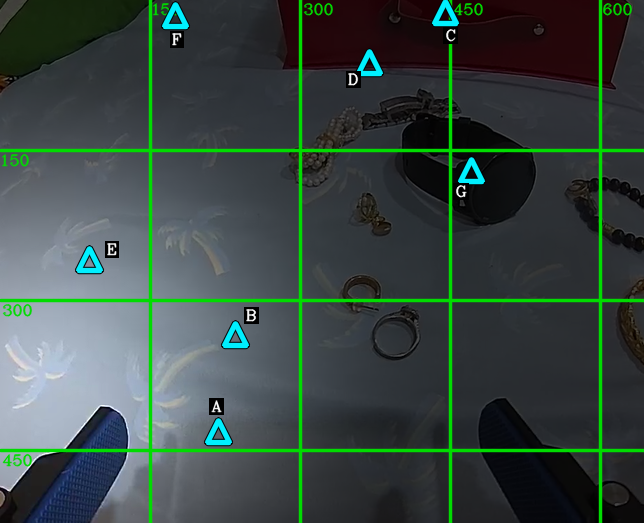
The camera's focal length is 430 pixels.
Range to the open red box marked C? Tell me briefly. Roughly 30.7 cm.
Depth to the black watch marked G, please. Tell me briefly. Approximately 19.8 cm.
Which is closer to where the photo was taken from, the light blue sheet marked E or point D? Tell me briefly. The nearer one is the light blue sheet marked E.
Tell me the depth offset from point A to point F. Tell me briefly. It's 34.8 cm farther away.
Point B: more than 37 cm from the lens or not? Nope.
